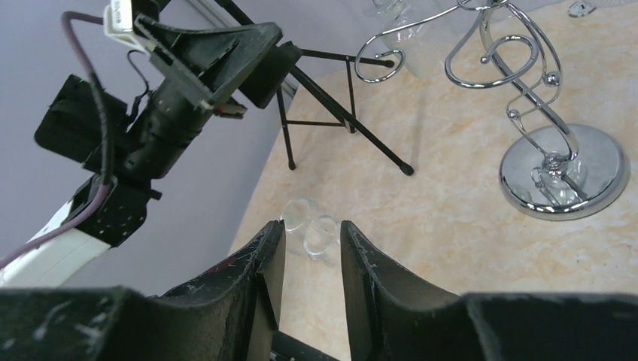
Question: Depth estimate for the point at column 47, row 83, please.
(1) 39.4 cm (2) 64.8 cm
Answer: 2

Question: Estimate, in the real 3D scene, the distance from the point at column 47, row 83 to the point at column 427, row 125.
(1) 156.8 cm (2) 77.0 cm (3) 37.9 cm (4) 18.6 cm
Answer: 2

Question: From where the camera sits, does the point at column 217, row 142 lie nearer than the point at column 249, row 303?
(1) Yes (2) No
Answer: 2

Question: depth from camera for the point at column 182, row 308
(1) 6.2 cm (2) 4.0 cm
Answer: 2

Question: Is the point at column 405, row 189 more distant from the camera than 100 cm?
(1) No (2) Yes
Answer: 1

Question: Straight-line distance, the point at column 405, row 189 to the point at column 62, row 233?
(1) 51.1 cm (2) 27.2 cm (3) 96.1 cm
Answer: 1

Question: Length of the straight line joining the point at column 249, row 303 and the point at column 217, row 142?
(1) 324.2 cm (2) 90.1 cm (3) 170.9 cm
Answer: 2

